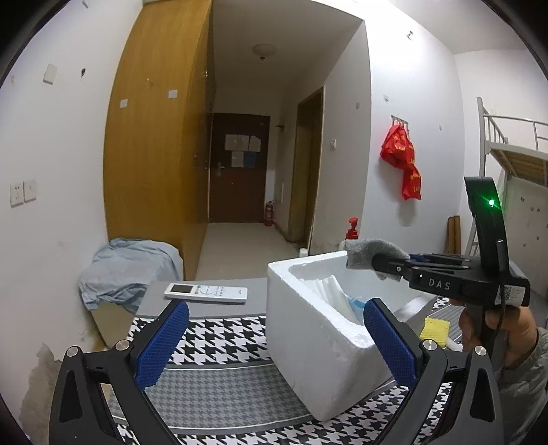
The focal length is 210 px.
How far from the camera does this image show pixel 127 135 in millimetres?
996

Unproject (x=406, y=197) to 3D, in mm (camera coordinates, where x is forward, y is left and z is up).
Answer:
(1444, -1052, 328)

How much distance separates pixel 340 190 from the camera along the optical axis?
1.744m

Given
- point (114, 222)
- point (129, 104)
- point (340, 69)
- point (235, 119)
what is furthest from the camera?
point (235, 119)

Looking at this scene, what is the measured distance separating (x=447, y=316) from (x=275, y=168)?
148.11 inches

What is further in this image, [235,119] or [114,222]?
[235,119]

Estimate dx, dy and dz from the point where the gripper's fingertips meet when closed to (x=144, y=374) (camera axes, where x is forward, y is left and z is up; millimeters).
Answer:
(-72, 52, -19)

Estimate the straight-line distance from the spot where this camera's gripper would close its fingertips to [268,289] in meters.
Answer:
0.151

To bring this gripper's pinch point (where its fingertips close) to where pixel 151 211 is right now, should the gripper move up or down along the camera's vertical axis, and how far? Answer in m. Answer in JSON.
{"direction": "up", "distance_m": 0.211}

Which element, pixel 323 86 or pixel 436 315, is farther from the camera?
pixel 323 86

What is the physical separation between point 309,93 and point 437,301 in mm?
2649

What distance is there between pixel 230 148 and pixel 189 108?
2.457 m

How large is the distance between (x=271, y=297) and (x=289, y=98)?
360.3 centimetres

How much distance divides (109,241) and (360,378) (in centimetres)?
162.6

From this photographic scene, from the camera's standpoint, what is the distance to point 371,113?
123.2 cm

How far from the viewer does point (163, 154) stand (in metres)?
1.117

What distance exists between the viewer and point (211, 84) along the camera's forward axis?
214.4cm

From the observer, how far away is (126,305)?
2.707 feet

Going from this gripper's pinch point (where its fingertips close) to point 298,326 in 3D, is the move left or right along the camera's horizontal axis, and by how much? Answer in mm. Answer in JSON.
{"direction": "right", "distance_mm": 25}

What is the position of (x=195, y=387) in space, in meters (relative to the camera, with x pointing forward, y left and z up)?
(0.230, 0.115, -0.213)

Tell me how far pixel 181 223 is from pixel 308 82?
239.7 centimetres

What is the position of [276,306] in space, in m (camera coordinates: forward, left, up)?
(0.261, -0.001, -0.088)

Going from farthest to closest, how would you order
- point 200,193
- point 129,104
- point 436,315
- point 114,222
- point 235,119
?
point 235,119 → point 200,193 → point 114,222 → point 129,104 → point 436,315

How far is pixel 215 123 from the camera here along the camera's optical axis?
3.285m

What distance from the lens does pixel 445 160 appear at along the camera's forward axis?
153.8 cm

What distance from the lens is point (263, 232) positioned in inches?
138.08

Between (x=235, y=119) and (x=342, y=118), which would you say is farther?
(x=235, y=119)
